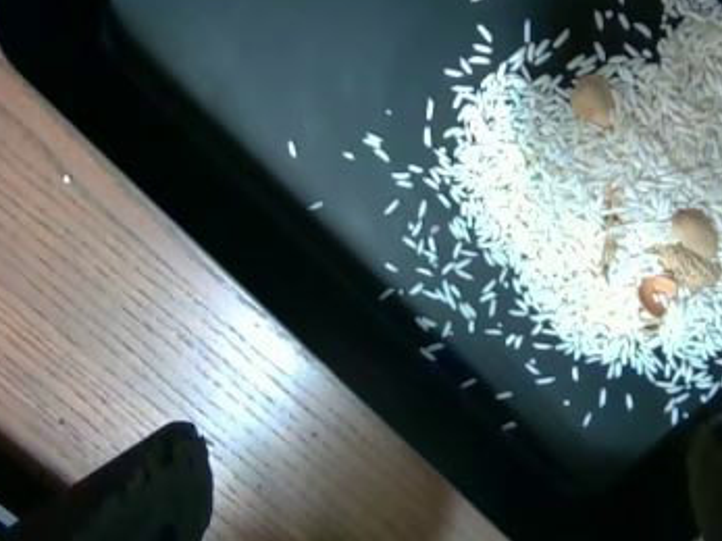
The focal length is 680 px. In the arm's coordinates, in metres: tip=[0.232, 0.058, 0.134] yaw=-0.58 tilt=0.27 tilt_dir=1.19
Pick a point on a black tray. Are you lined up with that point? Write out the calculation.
Black tray: at (234, 15)
Where the gripper would land: (464, 238)
Offset right in the picture ≈ -0.079 m
Offset up in the picture ≈ 0.075 m
Picture right, in the arm's axes = (cos(yaw), sin(yaw)) = (cos(-0.58), sin(-0.58)) = (0.836, -0.548)
Picture up, in the arm's axes = (-sin(yaw), cos(yaw)) = (0.548, 0.836)
Move = offset right · picture right + offset up · picture up = -0.079 · (0.836, -0.548) + 0.075 · (0.548, 0.836) = (-0.025, 0.106) m
New position = tip + move = (0.232, 0.058) + (-0.025, 0.106) = (0.207, 0.164) m
Length of the move = √((-0.025)² + 0.106²) = 0.109 m
Lined up (within 0.02 m)? 0.109 ≥ 0.02, so no
